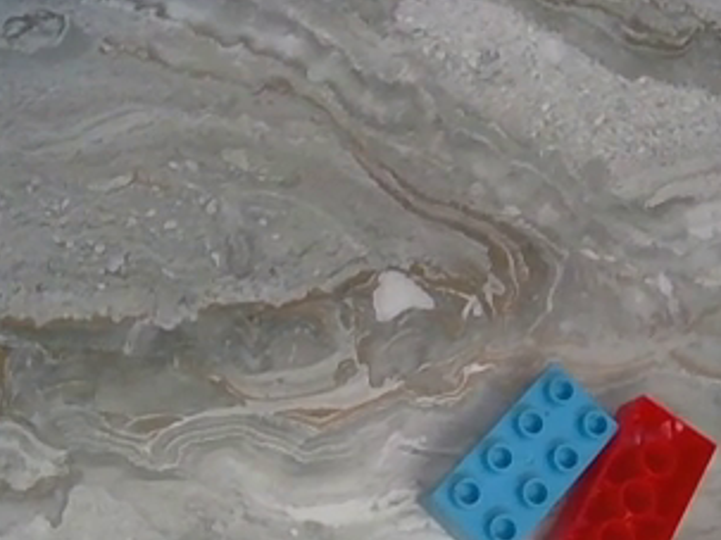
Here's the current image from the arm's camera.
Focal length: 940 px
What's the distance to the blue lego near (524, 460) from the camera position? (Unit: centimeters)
29.8 cm

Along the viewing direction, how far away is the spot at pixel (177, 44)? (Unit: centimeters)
35.3 cm

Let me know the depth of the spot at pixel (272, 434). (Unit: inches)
12.1 in

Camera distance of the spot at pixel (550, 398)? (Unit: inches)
12.0 in

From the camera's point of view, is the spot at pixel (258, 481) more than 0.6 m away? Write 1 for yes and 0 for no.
0

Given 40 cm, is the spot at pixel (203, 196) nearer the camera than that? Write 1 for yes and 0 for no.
1

